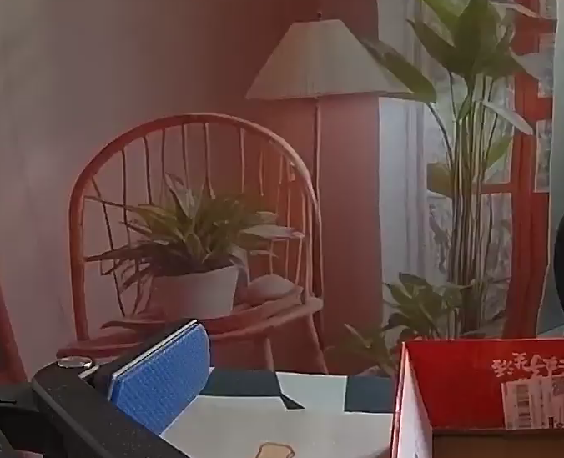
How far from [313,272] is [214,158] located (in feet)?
0.892

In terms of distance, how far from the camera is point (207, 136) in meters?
0.955

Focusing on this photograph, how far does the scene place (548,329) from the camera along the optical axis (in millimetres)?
1661

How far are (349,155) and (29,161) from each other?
0.521 m

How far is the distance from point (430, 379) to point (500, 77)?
2.191 feet

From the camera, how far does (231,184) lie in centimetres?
99.2

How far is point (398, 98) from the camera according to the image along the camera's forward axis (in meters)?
1.029

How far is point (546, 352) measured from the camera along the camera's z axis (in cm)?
59.9

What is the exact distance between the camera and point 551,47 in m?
1.092

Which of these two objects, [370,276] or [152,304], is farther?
[370,276]

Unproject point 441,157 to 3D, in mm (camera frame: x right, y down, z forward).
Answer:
(285, -128, 1089)

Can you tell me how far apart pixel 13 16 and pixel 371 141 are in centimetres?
61.5

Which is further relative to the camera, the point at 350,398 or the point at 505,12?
the point at 505,12

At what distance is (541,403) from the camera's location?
2.018 ft

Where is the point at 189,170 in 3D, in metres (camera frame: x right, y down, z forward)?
(-0.145, -0.088, 0.962)

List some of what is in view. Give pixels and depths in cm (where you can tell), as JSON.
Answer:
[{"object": "patterned cloth", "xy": [269, 424], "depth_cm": 73.0}, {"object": "red open cardboard box", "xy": [419, 415]}, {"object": "printed room backdrop", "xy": [168, 31], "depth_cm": 88.4}]

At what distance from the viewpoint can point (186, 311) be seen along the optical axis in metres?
1.033
